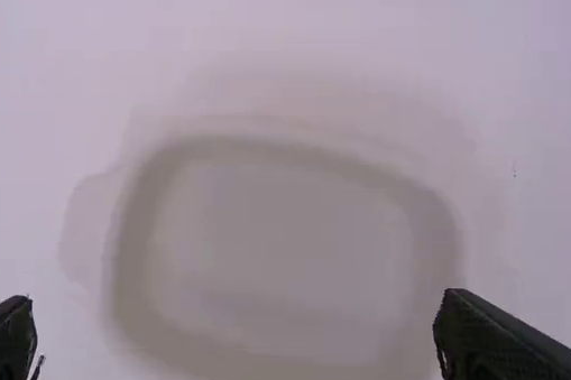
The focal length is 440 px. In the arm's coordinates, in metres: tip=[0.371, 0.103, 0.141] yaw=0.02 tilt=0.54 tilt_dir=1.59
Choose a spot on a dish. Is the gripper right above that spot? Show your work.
Dish: at (268, 251)
Where the gripper would land: (240, 239)
Offset right in the picture ≈ 0.017 m
Offset up in the picture ≈ -0.007 m
Picture right, in the arm's axes = (cos(yaw), sin(yaw)) = (cos(0.02), sin(0.02)) = (1.000, 0.020)
Picture up, in the arm's axes = (-sin(yaw), cos(yaw)) = (-0.020, 1.000)
Move = offset right × picture right + offset up × picture up = 0.017 × (1.000, 0.020) + (-0.007) × (-0.020, 1.000) = (0.017, -0.007) m
Target = tip + move = (0.371, 0.103) + (0.017, -0.007) = (0.388, 0.096) m
Length of the move = √(0.017² + (-0.007)²) = 0.018 m
Lined up (within 0.02 m)? 0.018 < 0.02, so yes
